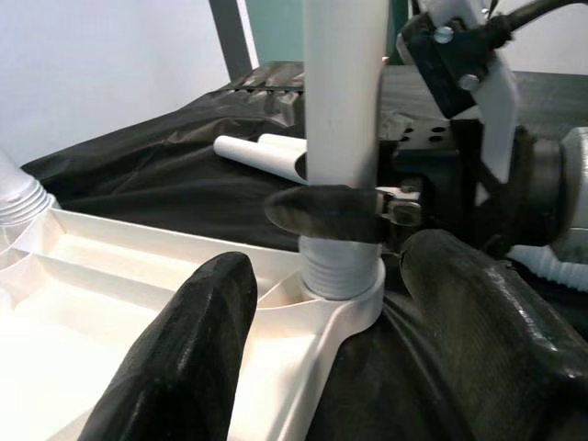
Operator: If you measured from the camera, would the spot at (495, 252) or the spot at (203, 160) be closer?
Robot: The spot at (495, 252).
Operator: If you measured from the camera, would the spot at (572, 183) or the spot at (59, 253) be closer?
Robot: The spot at (572, 183).
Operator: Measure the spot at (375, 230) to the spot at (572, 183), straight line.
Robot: 3.0 inches.
